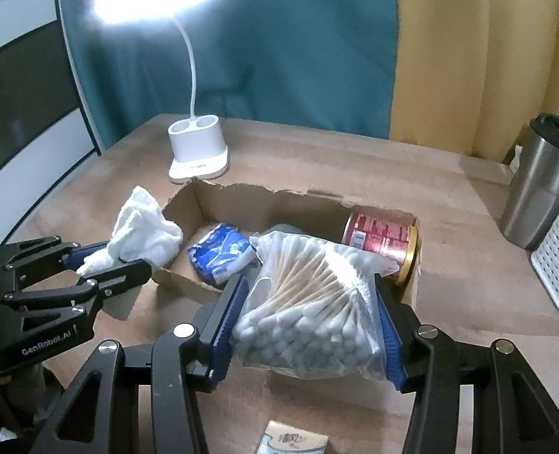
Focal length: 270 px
Checking: how far is pixel (295,188) from my camera right now? A rough figure will do.
388 mm
Looking at this photo, what's the depth of pixel (180,60)? A rough figure will do.
506 mm
Compute the depth of pixel (366,57) in camera coordinates. A rough figure will do.
364 mm
What's the as-the-crow-flies distance from pixel (295,188) to pixel (180,60)? A rough figure will do.
423 mm
